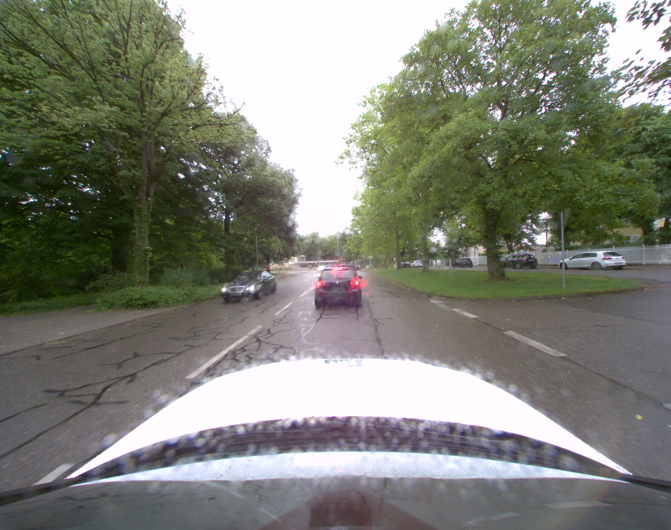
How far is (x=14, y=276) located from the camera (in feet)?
47.5

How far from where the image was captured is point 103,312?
9.90 meters

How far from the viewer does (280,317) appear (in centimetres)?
747

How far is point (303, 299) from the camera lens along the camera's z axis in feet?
37.3

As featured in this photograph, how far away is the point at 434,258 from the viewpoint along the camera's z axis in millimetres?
63300

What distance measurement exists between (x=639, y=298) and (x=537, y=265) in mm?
21279

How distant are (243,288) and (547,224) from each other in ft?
121

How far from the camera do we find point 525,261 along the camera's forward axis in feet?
84.7

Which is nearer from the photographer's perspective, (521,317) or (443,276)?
(521,317)

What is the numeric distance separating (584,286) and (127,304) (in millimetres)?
18567

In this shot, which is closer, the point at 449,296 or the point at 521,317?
the point at 521,317

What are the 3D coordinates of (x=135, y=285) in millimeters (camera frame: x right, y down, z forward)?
(-9685, 1038, 11880)

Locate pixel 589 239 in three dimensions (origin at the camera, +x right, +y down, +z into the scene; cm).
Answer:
(1299, -125, 1308)

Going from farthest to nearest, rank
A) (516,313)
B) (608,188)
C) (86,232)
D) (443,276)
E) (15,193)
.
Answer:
1. (443,276)
2. (86,232)
3. (15,193)
4. (608,188)
5. (516,313)

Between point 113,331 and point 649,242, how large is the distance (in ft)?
116

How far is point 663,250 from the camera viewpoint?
19022 mm

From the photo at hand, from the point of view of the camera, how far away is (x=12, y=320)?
878 centimetres

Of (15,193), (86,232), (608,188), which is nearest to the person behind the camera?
(608,188)

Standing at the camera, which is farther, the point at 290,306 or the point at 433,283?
the point at 433,283

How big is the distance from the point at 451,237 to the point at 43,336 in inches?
2004

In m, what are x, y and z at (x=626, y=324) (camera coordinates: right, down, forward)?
(6.04, 1.28, 5.30)

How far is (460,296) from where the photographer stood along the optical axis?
35.7ft

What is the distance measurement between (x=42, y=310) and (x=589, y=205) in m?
21.6
